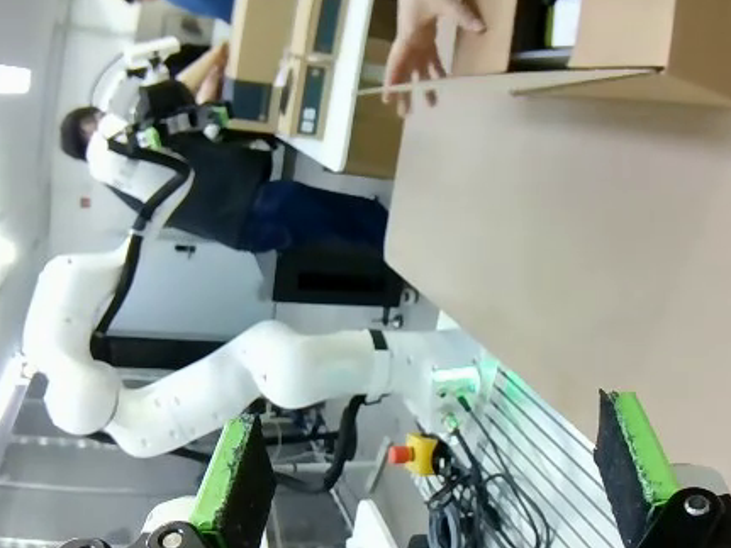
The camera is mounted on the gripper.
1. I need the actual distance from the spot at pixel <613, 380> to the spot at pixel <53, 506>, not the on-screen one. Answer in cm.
about 400.7 centimeters
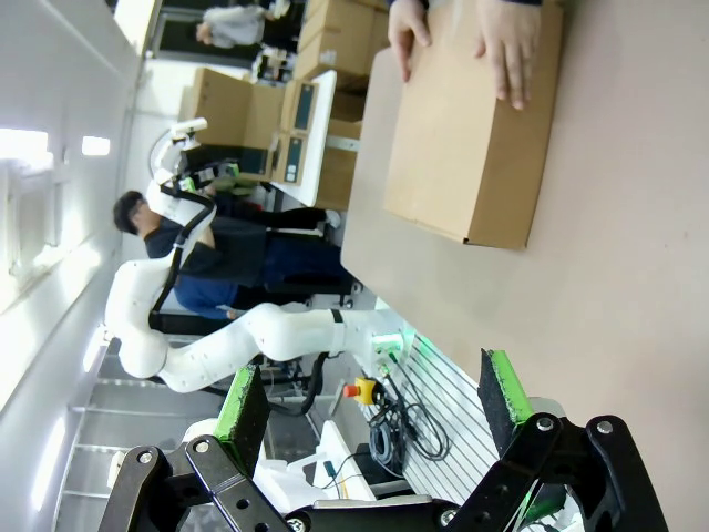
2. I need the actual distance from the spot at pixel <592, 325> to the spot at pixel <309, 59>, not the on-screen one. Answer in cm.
about 283.7 centimeters
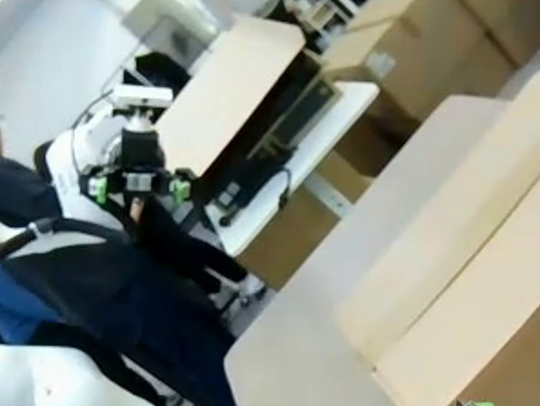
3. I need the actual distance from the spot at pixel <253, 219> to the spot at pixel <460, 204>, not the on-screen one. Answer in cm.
about 116.2 centimeters
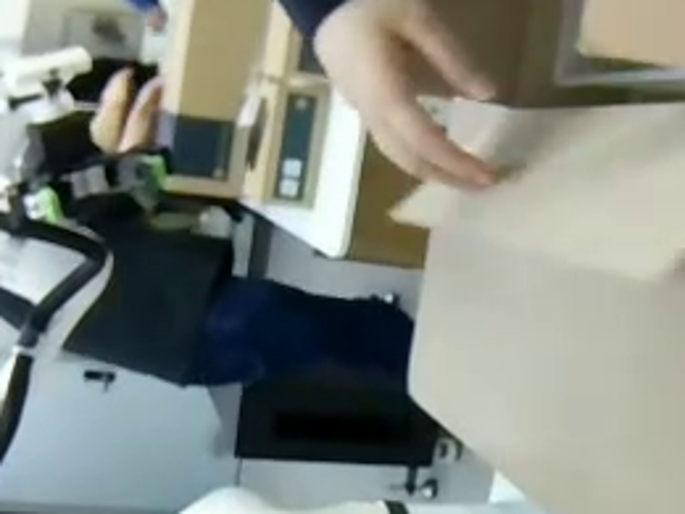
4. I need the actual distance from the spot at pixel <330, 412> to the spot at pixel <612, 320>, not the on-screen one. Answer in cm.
about 233.0 centimeters
